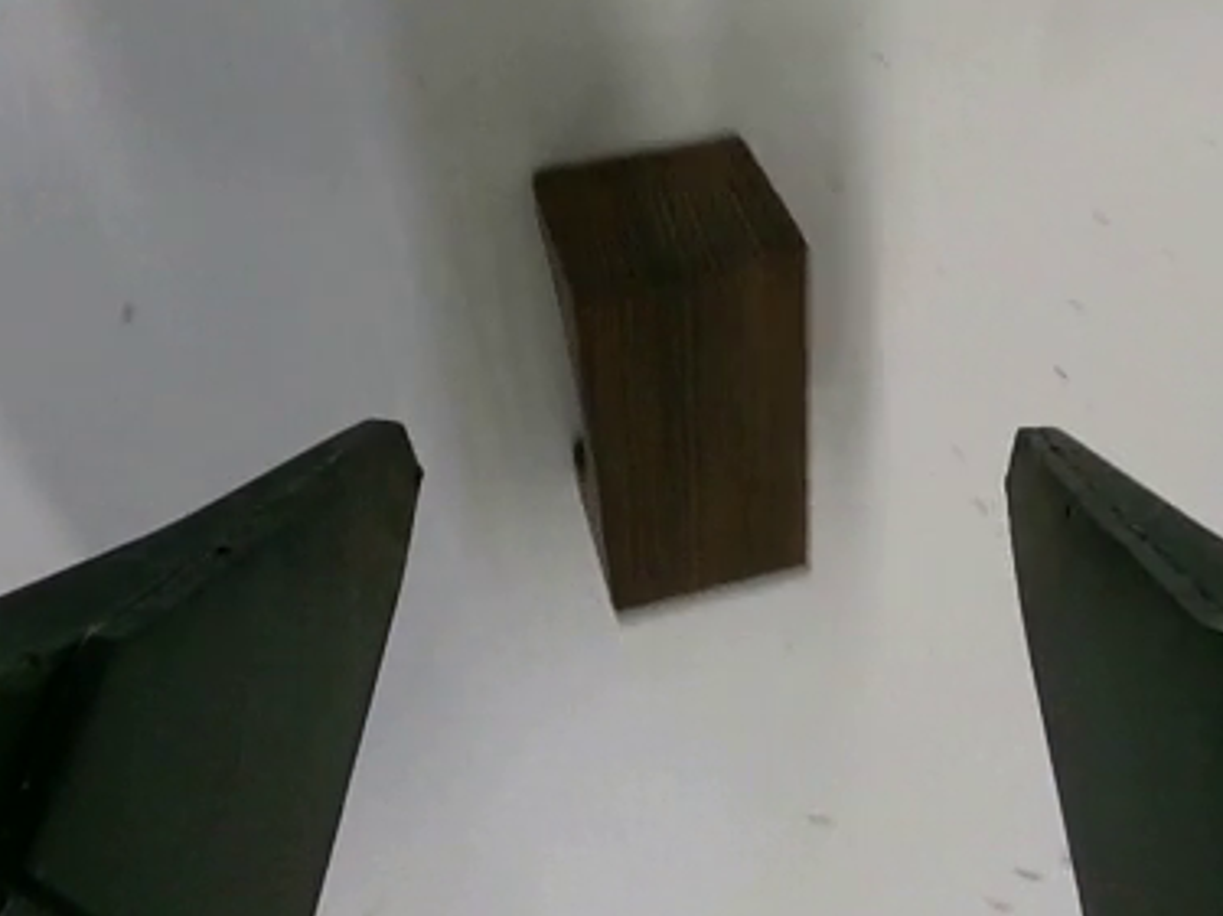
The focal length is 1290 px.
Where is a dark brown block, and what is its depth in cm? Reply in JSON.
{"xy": [673, 246], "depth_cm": 15.9}
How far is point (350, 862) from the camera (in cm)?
24.7
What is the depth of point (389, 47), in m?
0.160
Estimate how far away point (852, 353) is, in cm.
21.3
